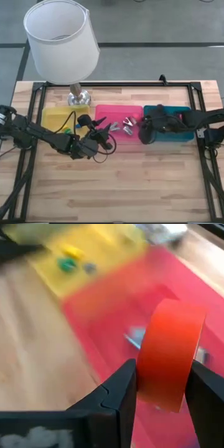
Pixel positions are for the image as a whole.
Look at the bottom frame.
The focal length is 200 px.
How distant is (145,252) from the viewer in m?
0.31

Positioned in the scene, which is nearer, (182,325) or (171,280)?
(182,325)

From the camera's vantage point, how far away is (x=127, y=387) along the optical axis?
7.5 centimetres

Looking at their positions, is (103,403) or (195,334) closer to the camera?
(103,403)

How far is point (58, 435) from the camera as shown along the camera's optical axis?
0.04m

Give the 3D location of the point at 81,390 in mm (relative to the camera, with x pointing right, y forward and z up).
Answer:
(-42, 303, -79)

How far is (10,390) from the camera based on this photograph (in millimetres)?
337

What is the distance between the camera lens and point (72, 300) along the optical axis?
1.059ft

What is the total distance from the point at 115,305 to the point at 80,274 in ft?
0.38

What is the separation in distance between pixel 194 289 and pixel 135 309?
4.21 inches

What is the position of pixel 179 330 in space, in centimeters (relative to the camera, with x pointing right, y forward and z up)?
(3.1, 9.0, 0.2)

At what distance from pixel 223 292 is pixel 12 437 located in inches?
14.04

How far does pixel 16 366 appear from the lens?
0.36 metres

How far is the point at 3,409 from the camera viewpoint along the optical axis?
325mm

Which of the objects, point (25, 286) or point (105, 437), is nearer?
point (105, 437)

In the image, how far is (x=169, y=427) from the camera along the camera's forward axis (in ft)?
0.80

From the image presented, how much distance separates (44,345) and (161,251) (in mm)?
248
